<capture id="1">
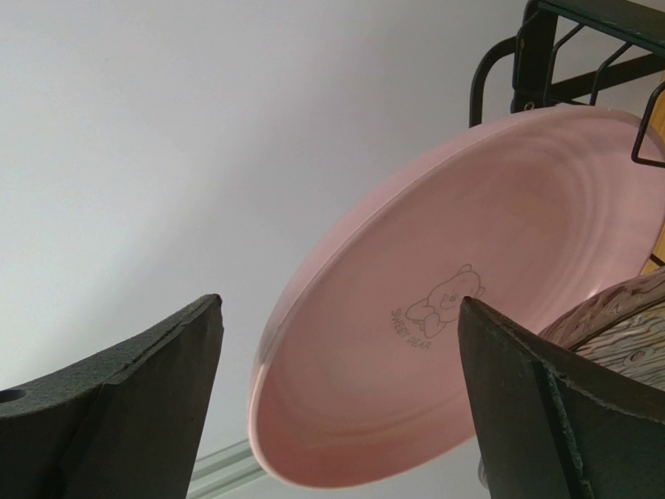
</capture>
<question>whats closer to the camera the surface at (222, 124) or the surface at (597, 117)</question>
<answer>The surface at (597, 117) is nearer the lens.</answer>
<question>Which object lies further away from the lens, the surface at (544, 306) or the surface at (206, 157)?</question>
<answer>the surface at (206, 157)</answer>
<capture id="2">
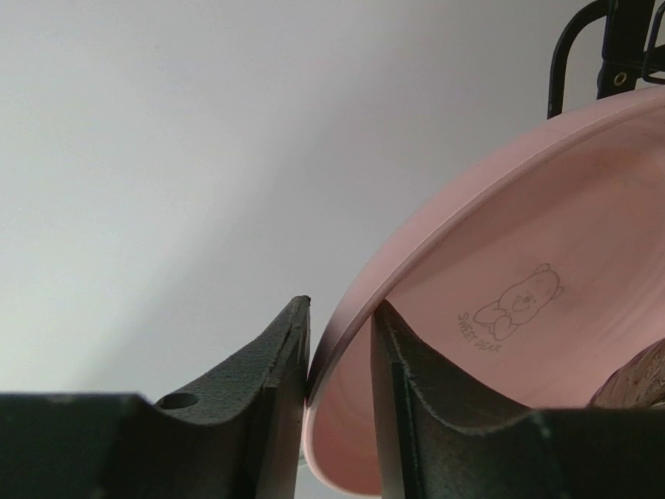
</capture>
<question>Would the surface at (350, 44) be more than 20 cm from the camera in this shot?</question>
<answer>Yes.</answer>
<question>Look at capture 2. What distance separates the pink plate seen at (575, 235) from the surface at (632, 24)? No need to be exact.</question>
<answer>I get 9 cm.</answer>
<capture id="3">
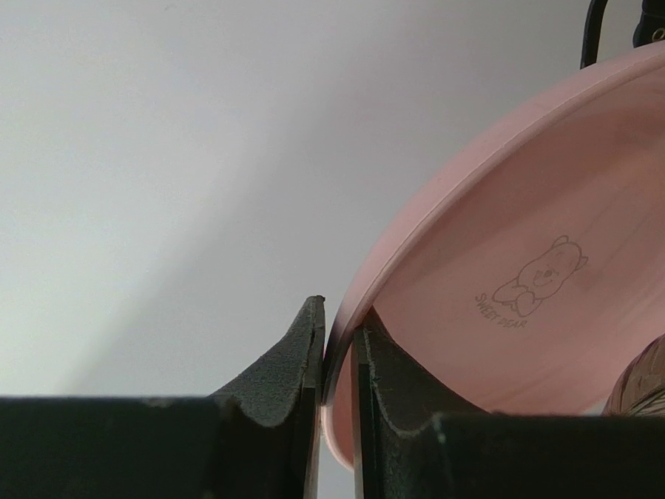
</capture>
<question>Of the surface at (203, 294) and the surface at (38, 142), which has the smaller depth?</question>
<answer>The surface at (38, 142) is closer.</answer>
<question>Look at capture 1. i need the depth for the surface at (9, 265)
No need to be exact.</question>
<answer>It's roughly 32 cm from the lens.</answer>
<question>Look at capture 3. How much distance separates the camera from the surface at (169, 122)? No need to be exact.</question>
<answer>Somewhere near 29 cm.</answer>
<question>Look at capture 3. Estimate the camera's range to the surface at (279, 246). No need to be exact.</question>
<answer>It's about 37 cm away.</answer>
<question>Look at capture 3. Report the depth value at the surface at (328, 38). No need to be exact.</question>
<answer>28 cm, roughly.</answer>
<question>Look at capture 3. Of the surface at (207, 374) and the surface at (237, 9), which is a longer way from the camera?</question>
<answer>The surface at (207, 374) is the farther one.</answer>
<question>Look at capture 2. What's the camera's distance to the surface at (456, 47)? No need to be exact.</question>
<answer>Close to 30 cm.</answer>
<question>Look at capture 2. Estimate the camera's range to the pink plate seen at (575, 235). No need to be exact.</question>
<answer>Roughly 17 cm.</answer>
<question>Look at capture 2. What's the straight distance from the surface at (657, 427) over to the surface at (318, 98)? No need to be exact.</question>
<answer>The distance is about 29 cm.</answer>
